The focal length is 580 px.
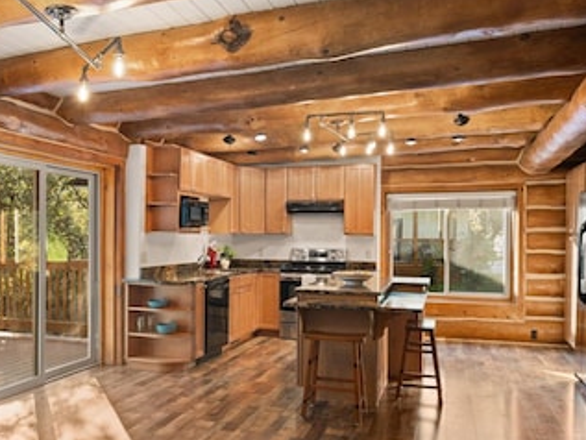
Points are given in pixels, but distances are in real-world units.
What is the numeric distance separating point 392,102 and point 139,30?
2555 mm

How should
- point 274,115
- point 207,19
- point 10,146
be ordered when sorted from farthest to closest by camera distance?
point 274,115 > point 10,146 > point 207,19

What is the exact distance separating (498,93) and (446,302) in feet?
14.4

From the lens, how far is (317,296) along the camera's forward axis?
5.04m

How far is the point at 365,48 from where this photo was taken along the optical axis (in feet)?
10.9

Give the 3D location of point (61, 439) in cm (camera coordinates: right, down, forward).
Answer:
(-163, 155, 388)

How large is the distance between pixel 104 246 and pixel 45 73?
264 centimetres

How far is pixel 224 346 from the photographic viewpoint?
7.09m

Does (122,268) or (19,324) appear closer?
(19,324)

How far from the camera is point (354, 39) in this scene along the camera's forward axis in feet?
10.8

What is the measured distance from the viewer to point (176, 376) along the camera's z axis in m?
5.86

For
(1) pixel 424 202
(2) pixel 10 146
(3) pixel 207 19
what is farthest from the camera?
(1) pixel 424 202

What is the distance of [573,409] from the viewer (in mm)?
5366

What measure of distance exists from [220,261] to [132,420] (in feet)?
13.7

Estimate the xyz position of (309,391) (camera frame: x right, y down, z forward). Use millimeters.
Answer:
(119, 1432, 4891)

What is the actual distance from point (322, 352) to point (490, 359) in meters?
3.03

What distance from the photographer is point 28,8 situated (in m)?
2.45

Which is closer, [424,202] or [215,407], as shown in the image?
[215,407]

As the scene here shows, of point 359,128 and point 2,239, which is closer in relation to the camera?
point 2,239

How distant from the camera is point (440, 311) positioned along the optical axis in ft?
29.0

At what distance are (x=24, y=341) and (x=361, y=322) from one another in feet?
10.6

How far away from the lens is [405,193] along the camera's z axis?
9109 mm

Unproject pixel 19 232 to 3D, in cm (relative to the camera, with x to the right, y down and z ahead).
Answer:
(-257, 11, 514)
